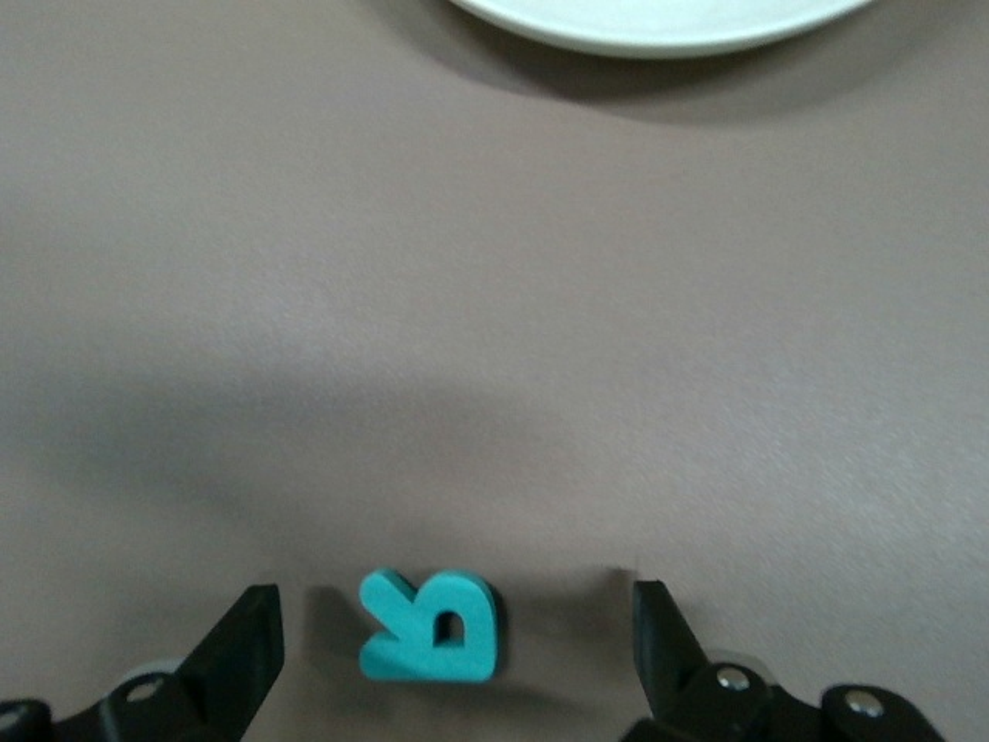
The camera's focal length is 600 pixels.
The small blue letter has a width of 3 centimeters.
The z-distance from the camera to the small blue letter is 15 centimeters.
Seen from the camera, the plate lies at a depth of 15 centimeters.
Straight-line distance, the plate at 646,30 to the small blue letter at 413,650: 17 centimeters.
